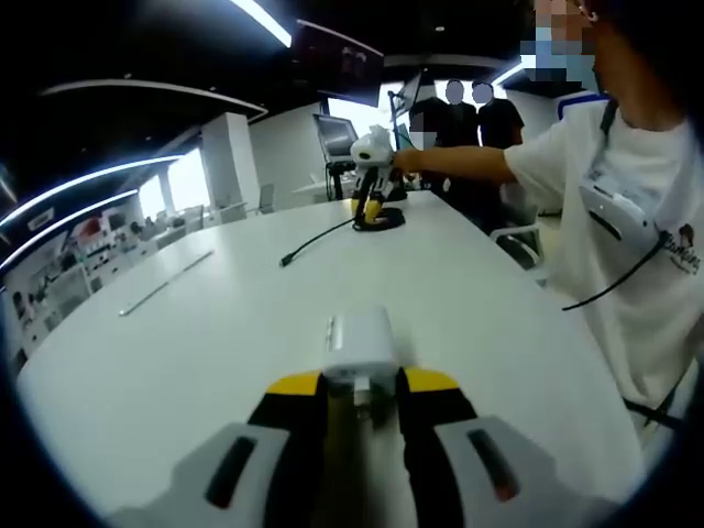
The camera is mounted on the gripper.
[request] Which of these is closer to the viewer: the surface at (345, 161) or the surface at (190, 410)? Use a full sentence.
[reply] Of the surface at (345, 161) and the surface at (190, 410), the shallower in depth is the surface at (190, 410).
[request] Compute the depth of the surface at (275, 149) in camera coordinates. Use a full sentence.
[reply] From the lens, the surface at (275, 149) is about 453.6 cm away.
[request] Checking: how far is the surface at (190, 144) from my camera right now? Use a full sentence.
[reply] Measured from the camera, the surface at (190, 144) is 409.8 cm away.
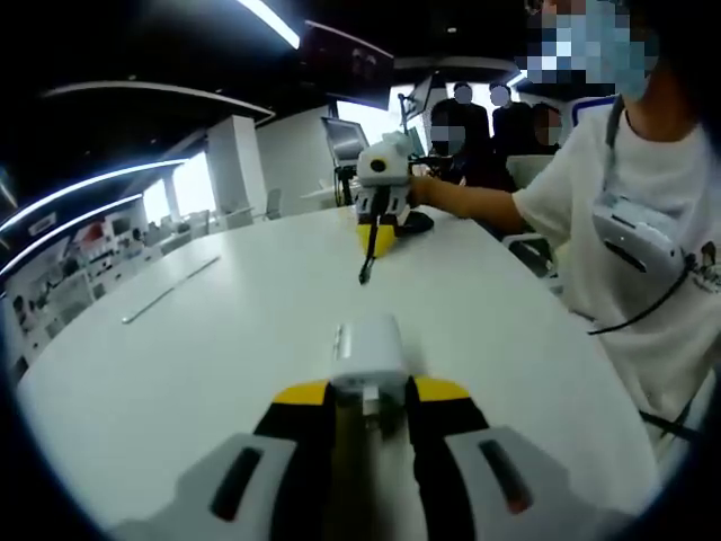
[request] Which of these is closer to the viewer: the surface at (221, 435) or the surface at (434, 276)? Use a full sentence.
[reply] Of the surface at (221, 435) and the surface at (434, 276), the shallower in depth is the surface at (221, 435).
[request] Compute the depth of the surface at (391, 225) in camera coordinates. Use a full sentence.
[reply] From the lens, the surface at (391, 225) is about 32.2 cm away.
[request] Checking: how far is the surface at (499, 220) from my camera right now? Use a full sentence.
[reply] Measured from the camera, the surface at (499, 220) is 41.2 cm away.
